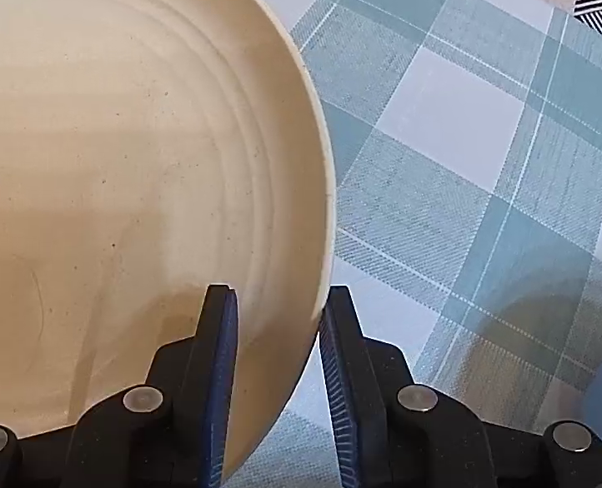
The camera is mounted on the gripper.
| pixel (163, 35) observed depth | 0.143 metres |
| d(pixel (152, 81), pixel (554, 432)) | 0.139 metres |
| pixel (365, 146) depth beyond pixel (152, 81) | 0.150 metres |
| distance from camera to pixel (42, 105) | 0.144 metres |
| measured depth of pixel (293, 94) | 0.137 metres |
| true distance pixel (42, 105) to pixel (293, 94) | 0.081 metres |
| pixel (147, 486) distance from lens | 0.065 metres |
